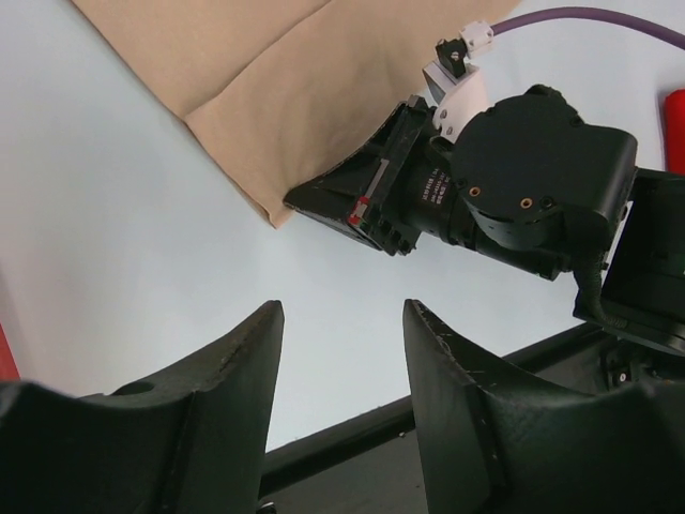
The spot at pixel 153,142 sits 0.302 meters from the camera.
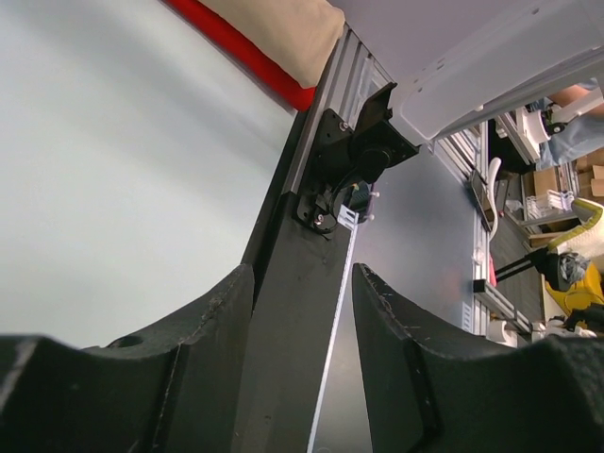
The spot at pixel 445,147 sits 0.837 meters from the camera.
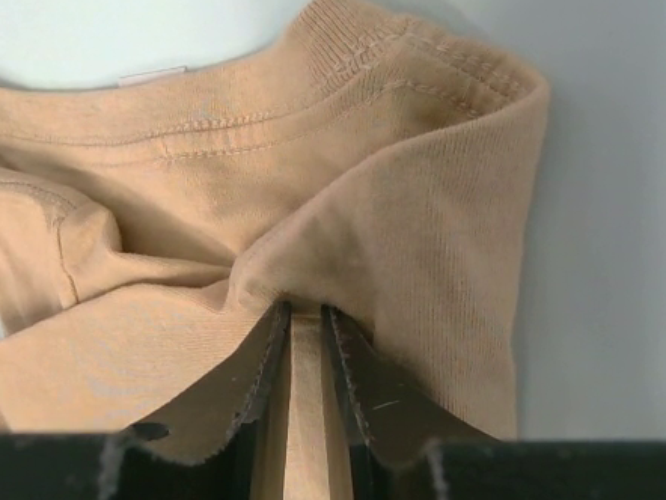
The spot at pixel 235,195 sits 0.163 meters from the camera.
